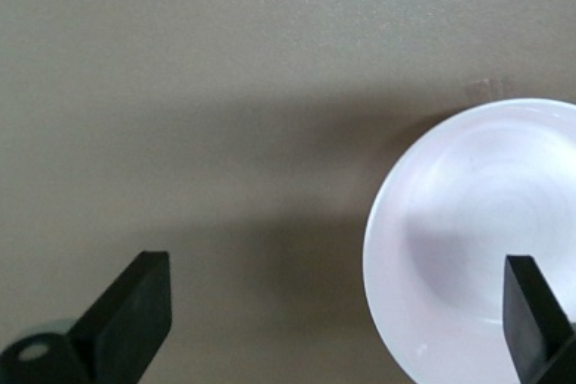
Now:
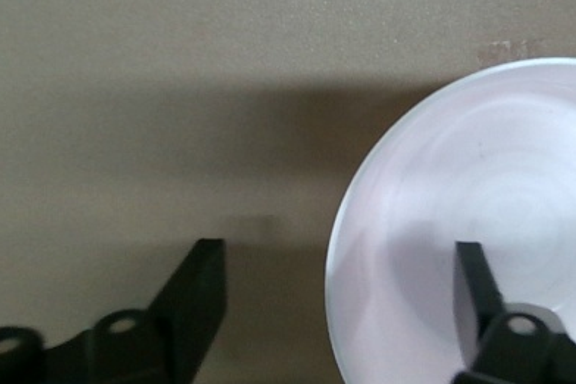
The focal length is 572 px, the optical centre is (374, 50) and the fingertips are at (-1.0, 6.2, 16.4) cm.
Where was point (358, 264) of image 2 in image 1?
[386, 255]
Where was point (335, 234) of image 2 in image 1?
[368, 234]
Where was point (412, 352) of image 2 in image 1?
[430, 319]
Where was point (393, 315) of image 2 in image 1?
[414, 292]
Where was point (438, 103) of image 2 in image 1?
[438, 133]
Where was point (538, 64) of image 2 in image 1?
[513, 102]
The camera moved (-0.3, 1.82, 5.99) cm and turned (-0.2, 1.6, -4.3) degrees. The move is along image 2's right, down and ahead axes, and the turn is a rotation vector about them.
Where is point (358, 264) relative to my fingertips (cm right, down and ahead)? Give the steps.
Same point in image 1: (386, 255)
Lens distortion: small
Corrected for the turn = (386, 255) rotated by (0.2, -1.6, 4.3) degrees = (355, 253)
Parallax in y = 253 - 264 = -11 px
Pixels from centre = 253 - 50 = 203 px
Depth = (focal length * move down - pixels from centre * move ahead) / parallax = (572 * 1.82 - 203 * 5.99) / (-11) = (1041.04 - 1215.97) / (-11) = -174.93 / (-11) = 15.9 cm
Right of the camera = (x - centre x) * depth / focal length = (358 - 374) * 15.9 / 572 = -0.4 cm
Down from the camera = (y - centre y) * depth / focal length = (264 - 50) * 15.9 / 572 = 5.9 cm
Offset = (right, down, depth) - fingertips = (-0.4, 5.9, 15.9) - (-1.0, 6.2, 16.4) = (0.6, -0.3, -0.5) cm
Between the fingers? yes
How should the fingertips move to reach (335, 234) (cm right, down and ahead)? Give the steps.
Same point in image 1: (368, 234)
Lens distortion: small
Corrected for the turn = (368, 234) rotated by (0.2, -1.6, 4.3) degrees = (338, 230)
Parallax in y = 230 - 234 = -4 px, too small to triangulate
Estimated depth: about 14.8 cm
Right of the camera = (x - centre x) * depth / focal length = (335 - 374) * 14.8 / 572 = -1.0 cm
Down from the camera = (y - centre y) * depth / focal length = (234 - 50) * 14.8 / 572 = 4.8 cm
Offset = (right, down, depth) - fingertips = (-1.0, 4.8, 14.8) - (-1.0, 6.2, 16.4) = (0.0, -1.4, -1.6) cm
Between the fingers? maybe
